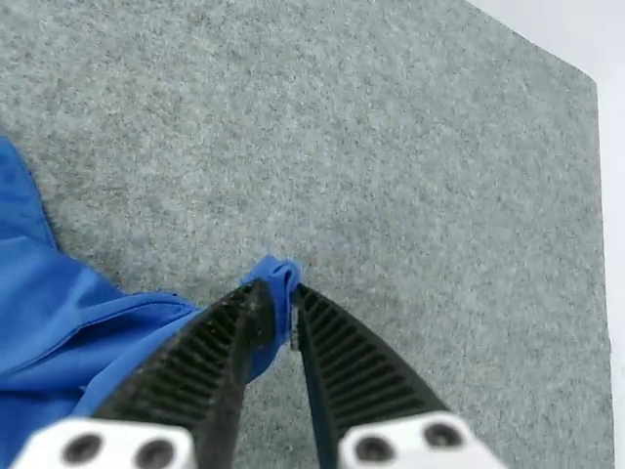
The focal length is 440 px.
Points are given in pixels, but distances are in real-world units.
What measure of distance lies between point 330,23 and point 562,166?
0.247 metres

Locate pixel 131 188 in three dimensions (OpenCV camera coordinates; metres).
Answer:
(-0.098, -0.022, 0.249)

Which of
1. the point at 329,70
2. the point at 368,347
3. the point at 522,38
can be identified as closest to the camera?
the point at 368,347

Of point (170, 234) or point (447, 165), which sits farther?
point (447, 165)

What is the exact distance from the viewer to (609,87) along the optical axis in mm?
440

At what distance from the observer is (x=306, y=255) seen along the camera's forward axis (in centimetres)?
28.4

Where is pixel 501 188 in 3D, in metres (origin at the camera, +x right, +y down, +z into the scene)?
(0.161, -0.033, 0.367)

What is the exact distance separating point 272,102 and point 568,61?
0.354m

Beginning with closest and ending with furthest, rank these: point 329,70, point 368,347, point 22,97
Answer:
point 368,347 < point 22,97 < point 329,70

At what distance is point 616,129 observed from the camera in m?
0.427

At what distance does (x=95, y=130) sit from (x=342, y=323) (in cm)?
20.0

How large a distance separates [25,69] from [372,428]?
0.846 ft

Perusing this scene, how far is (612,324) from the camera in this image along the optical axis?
1.278 ft

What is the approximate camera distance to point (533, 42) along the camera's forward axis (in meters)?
0.435

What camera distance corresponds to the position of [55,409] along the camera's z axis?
0.623ft

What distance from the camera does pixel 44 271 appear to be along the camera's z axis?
0.681 ft

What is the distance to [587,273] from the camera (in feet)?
1.279

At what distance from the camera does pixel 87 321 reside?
19.1 cm

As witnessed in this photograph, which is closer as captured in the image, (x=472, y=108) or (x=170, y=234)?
(x=170, y=234)

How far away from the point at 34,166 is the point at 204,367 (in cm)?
19.0

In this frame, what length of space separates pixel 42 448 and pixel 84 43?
0.246m

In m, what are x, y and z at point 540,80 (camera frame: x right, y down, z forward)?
(0.218, -0.138, 0.416)

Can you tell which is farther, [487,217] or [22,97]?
[487,217]
